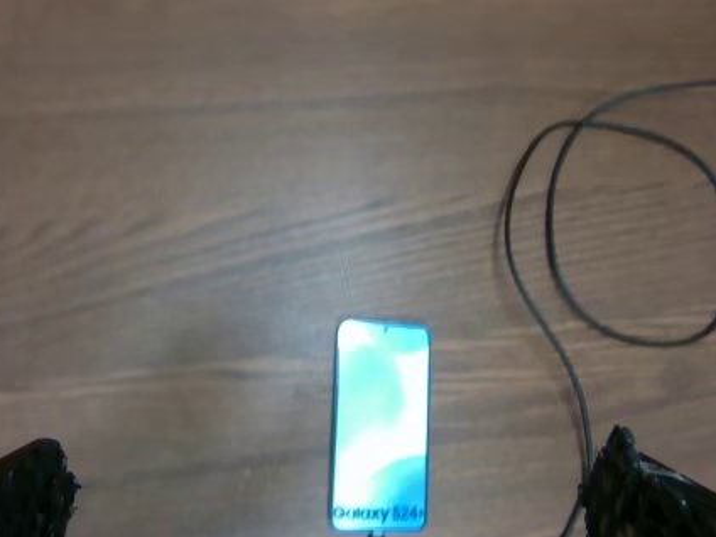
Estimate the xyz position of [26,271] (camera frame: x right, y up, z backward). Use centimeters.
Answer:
(-25.0, -0.2, -40.4)

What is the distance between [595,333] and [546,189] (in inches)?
5.23

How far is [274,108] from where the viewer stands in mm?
461

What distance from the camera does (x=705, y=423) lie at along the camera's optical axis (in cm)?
48.6

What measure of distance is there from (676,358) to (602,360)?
2.87 inches

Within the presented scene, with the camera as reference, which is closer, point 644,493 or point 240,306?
point 644,493

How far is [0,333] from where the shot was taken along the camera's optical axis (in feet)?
1.290

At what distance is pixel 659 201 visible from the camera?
514 mm

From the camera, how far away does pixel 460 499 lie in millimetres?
436

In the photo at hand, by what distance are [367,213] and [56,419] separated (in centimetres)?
28.5

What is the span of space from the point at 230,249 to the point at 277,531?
21.9 centimetres

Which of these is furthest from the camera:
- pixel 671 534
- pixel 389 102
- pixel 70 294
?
pixel 389 102

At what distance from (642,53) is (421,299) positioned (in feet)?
1.094

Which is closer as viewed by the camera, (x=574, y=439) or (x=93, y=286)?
(x=93, y=286)

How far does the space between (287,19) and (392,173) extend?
16.2 centimetres

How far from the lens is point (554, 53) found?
520 mm

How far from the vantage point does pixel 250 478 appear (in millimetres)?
409

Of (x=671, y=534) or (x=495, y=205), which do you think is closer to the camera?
(x=671, y=534)

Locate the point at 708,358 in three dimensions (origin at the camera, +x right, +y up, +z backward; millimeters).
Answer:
(314, -81, -497)

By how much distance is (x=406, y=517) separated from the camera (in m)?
0.418

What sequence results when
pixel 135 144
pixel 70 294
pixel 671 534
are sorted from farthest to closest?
pixel 135 144 > pixel 70 294 > pixel 671 534

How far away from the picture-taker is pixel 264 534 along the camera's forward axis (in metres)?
0.405

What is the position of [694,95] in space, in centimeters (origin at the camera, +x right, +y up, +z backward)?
(32.7, 16.8, -54.1)
